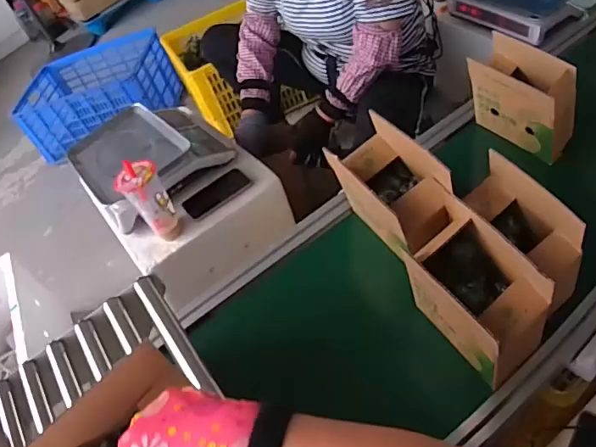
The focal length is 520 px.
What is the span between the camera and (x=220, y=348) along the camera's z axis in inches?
34.60

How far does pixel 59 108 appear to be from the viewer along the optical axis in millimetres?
2258

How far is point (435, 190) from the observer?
0.77 meters

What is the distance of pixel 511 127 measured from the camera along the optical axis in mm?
1000

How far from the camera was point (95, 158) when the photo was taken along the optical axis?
1296mm

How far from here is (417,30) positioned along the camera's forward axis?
1384 mm
